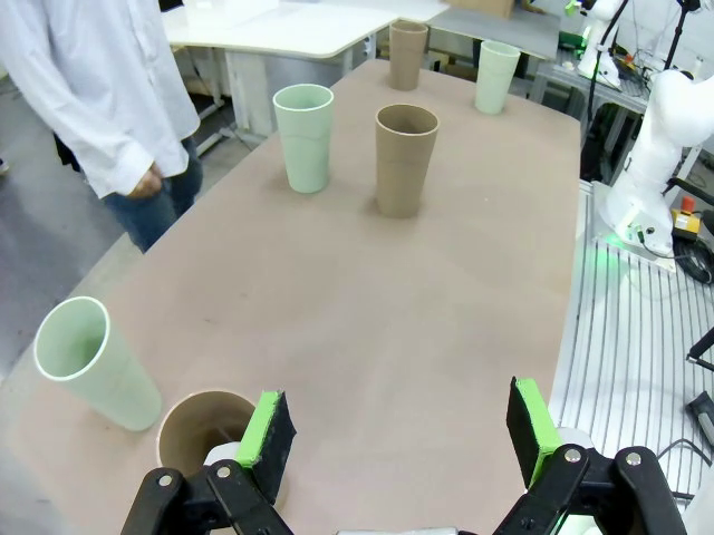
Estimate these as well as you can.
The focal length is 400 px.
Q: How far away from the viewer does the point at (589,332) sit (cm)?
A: Somewhere near 67.6 cm.
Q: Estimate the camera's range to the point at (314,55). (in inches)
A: I'd say 42.4 in.
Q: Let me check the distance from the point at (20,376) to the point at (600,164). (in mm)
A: About 3229 mm.
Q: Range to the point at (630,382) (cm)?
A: Its depth is about 61.1 cm.
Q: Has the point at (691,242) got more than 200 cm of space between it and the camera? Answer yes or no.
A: No
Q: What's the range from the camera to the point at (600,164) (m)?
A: Approximately 2.069 m.
